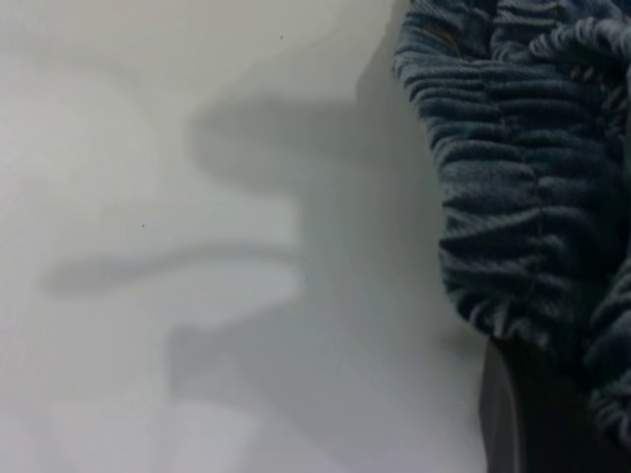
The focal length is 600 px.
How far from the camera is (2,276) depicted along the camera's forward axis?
0.566ft

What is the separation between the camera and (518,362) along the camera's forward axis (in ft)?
0.373

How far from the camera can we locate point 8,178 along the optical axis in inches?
6.88

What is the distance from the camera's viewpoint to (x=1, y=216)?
0.173m

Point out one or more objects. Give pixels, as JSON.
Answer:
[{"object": "ruched waistband", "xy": [503, 197]}]

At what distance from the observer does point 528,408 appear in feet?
0.321

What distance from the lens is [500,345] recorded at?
0.122 metres
